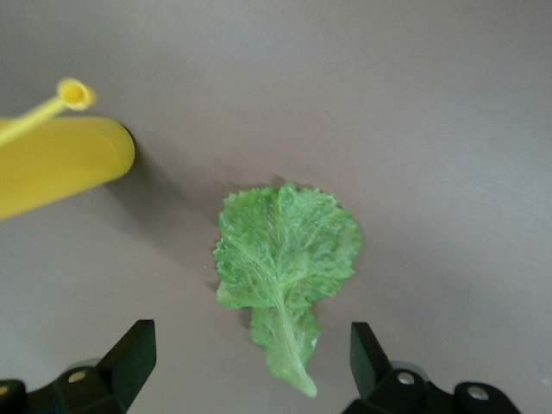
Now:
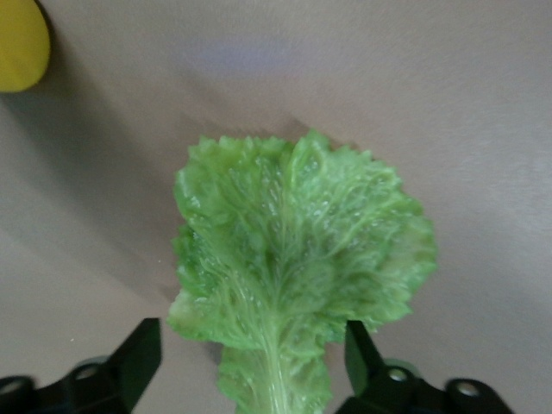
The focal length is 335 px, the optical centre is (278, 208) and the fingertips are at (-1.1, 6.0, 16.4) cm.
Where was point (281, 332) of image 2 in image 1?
[285, 295]
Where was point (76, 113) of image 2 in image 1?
[150, 186]
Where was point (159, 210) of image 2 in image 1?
[204, 235]
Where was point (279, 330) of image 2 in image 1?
[284, 294]
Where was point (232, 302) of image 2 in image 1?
[253, 283]
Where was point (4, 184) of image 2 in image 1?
[104, 232]
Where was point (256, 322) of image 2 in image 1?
[270, 291]
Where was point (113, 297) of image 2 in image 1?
[176, 294]
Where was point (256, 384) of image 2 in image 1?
[274, 329]
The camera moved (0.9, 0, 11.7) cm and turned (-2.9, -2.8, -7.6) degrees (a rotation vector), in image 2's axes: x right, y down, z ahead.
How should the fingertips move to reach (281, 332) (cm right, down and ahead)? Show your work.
In image 1: (285, 295)
Lens distortion: small
Without the rotation = (285, 295) rotated by (2.9, 2.8, 7.6) degrees = (291, 279)
Shift in y = 279 − 332 = -53 px
Pixels from centre = 279 − 208 = 71 px
Depth = (focal length × move down − pixels from centre × move ahead) ÷ shift = (335 × 0 − 71 × 11.7) ÷ (-53) = (0 − 830.7) ÷ (-53) = -830.7 ÷ (-53) = 15.7 cm
Right of the camera = (x − centre x) × depth ÷ focal length = (281 − 278) × 15.7 ÷ 335 = 0.1 cm
Down from the camera = (y − centre y) × depth ÷ focal length = (332 − 208) × 15.7 ÷ 335 = 5.8 cm
Offset = (right, down, depth) − fingertips = (0.1, 5.8, 15.7) − (-1.1, 6.0, 16.4) = (1.2, -0.2, -0.7) cm
Would the fingertips close on that exact spot? yes
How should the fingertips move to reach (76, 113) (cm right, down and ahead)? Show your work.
In image 1: (150, 186)
Lens distortion: small
Without the rotation = (150, 186) rotated by (2.9, 2.8, 7.6) degrees = (173, 154)
Shift in x = 173 − 76 = 97 px
Pixels from centre = 173 − 278 = -105 px
Depth = (focal length × move right − pixels from centre × move ahead) ÷ shift = (335 × 0.9 − (-105) × 11.7) ÷ 97 = (301.5 − (-1228.5)) ÷ 97 = 1530 ÷ 97 = 15.8 cm
Right of the camera = (x − centre x) × depth ÷ focal length = (76 − 278) × 15.8 ÷ 335 = -9.5 cm
Down from the camera = (y − centre y) × depth ÷ focal length = (113 − 208) × 15.8 ÷ 335 = -4.5 cm
Offset = (right, down, depth) − fingertips = (-9.5, -4.5, 15.8) − (-1.1, 6.0, 16.4) = (-8.4, -10.5, -0.6) cm
Would the fingertips close on that exact spot? no
